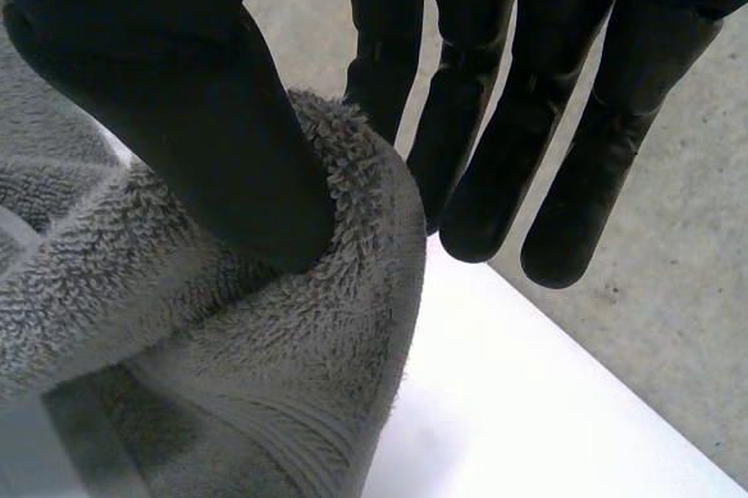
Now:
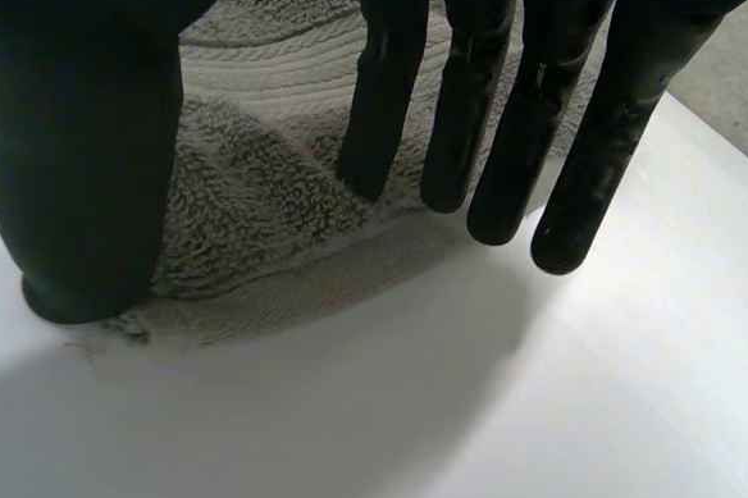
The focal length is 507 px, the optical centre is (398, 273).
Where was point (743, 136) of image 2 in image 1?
[726, 457]
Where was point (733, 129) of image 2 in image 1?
[715, 449]
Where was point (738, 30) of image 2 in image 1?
[708, 355]
